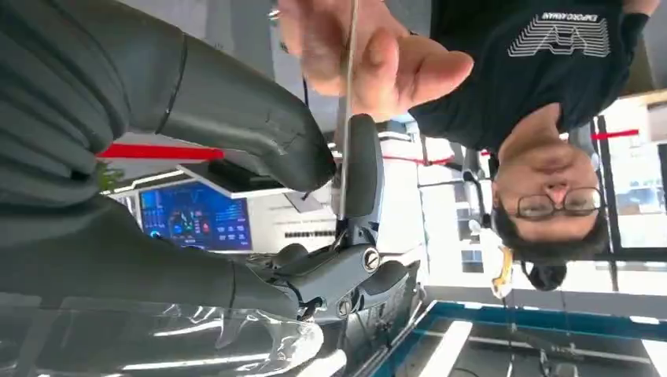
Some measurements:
Query: I want to know how far the spot at pixel (610, 23) is from the camera.
A: 18.3 cm
B: 35.8 cm
C: 69.9 cm
D: 9.4 cm
Result: C
Query: camera to the spot at pixel (510, 94) distance pls
A: 70.4 cm
B: 154.3 cm
Result: A
Query: What depth would a depth sensor at the camera report for the spot at pixel (531, 71)?
A: 69.2 cm
B: 41.0 cm
Result: A
Query: is the spot at pixel (555, 67) further away than 29 cm from cam
A: No
B: Yes
Result: B
Query: Find the distance between the spot at pixel (546, 30) and the camera.
A: 107.6 cm
B: 68.1 cm
Result: B
